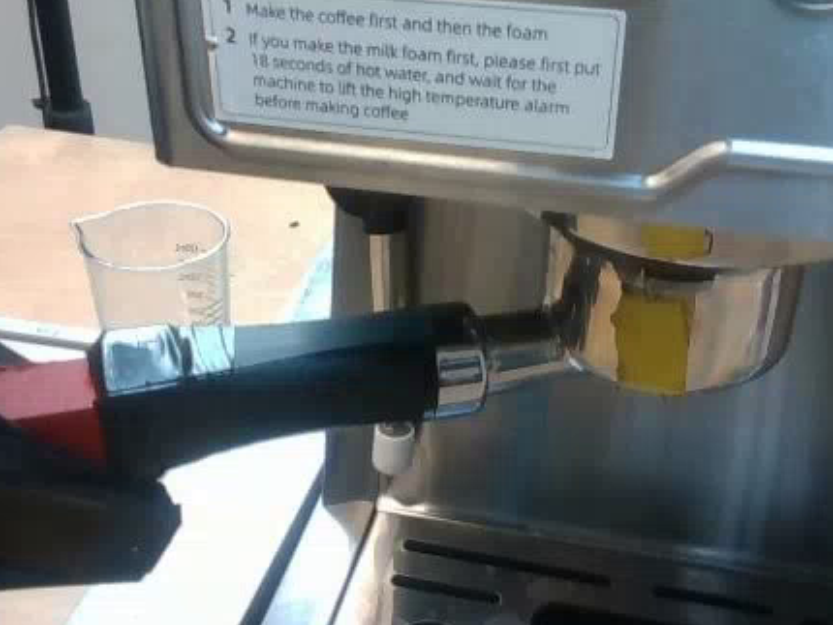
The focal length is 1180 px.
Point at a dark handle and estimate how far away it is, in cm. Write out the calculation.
Location: (173, 411)
Edges: (99, 406), (437, 379)
Size in the image = sqrt((437 - 99)^2 + (406 - 379)^2) = 339 px
True size: about 7.1 cm
Depth = focal length * true size / size in the image = 1180 * 7.1 / 339 = 24.7 cm
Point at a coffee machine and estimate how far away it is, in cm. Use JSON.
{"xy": [715, 117], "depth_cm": 18.9}
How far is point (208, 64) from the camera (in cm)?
20.2
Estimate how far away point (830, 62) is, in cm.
18.1
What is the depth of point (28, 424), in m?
0.238
